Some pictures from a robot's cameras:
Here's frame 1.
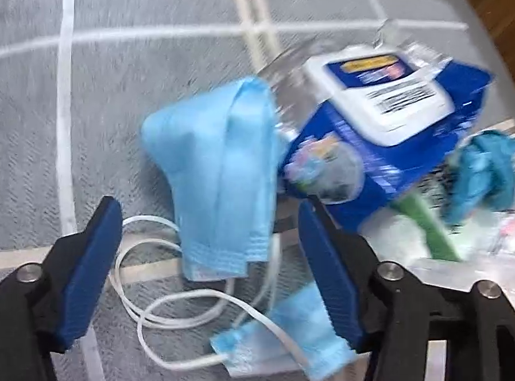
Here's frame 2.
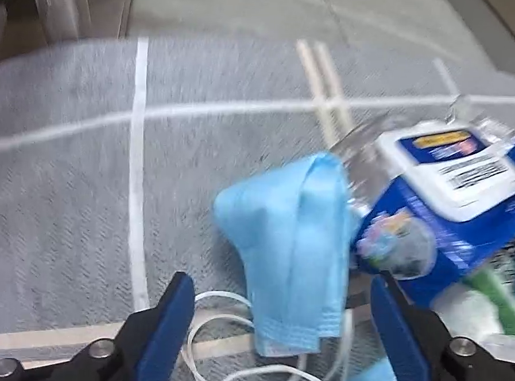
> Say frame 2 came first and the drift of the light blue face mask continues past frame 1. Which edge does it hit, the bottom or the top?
the top
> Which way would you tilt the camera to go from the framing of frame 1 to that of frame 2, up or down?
up
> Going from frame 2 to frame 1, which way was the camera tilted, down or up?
down
